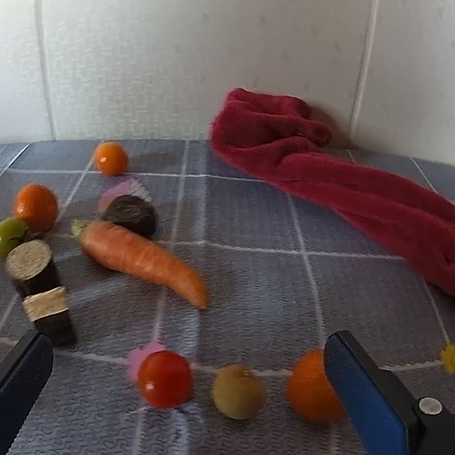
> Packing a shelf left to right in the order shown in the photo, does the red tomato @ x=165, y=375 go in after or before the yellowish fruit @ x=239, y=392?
Before.
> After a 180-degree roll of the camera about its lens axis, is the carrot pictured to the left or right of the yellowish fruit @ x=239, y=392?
Right.
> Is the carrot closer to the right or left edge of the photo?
Left.
